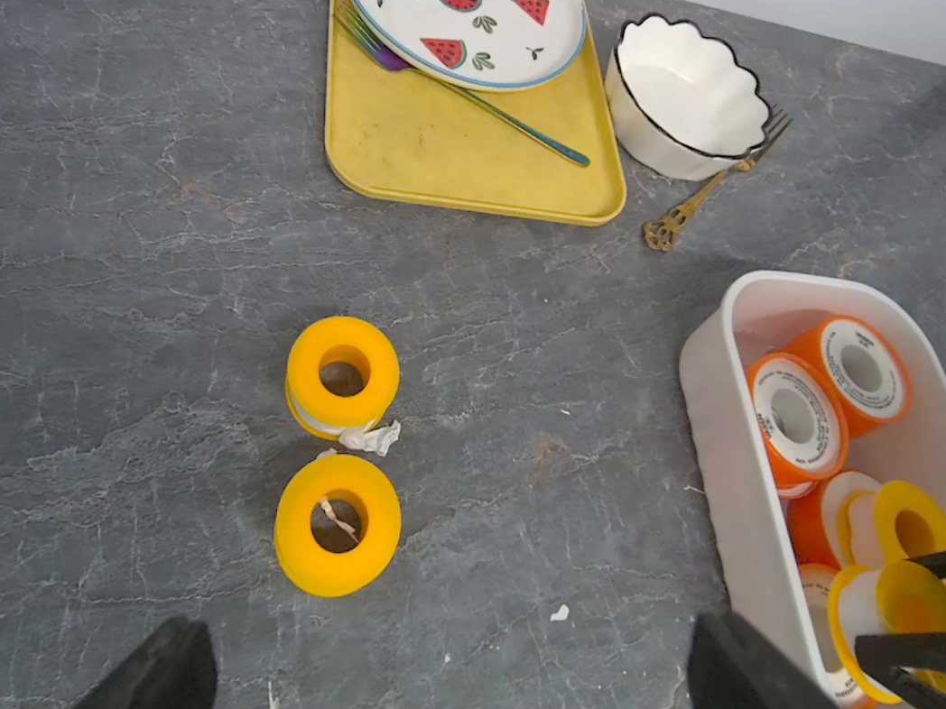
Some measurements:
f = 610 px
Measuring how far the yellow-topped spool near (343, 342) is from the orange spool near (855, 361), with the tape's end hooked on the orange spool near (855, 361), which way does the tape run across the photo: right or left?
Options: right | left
left
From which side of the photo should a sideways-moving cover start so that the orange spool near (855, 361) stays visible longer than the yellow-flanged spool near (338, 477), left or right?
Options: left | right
left
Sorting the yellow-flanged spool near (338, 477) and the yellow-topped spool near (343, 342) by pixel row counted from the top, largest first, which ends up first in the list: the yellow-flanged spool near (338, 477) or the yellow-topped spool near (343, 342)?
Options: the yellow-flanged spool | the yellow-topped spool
the yellow-flanged spool
